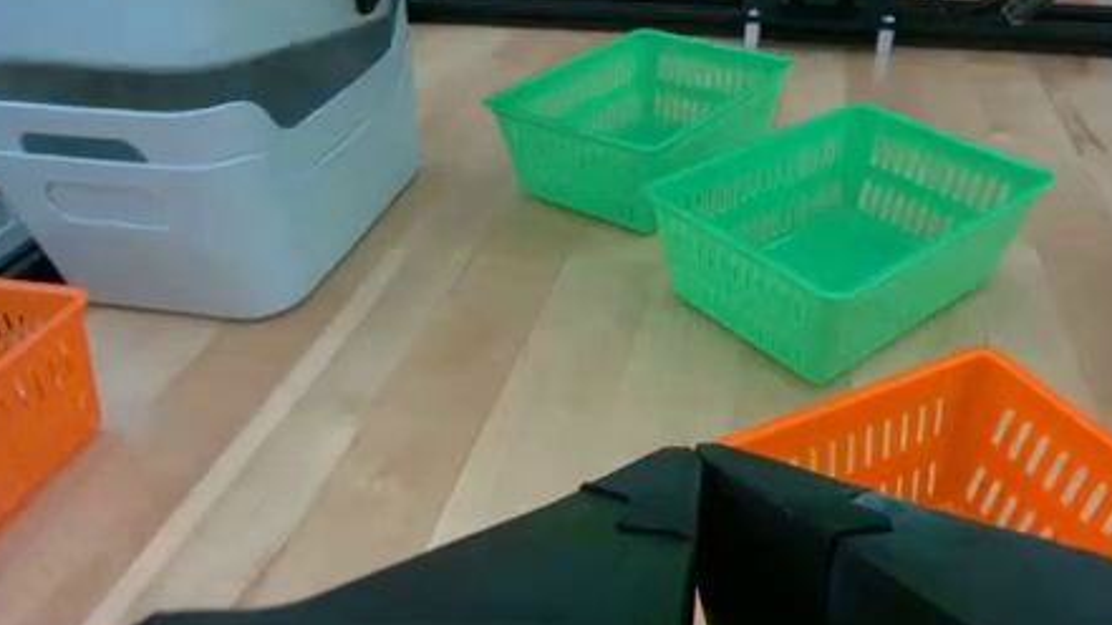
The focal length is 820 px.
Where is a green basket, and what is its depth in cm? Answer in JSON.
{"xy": [833, 228], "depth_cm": 45.8}
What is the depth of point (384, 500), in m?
0.31
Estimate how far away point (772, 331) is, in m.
0.36
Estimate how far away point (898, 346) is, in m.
0.38
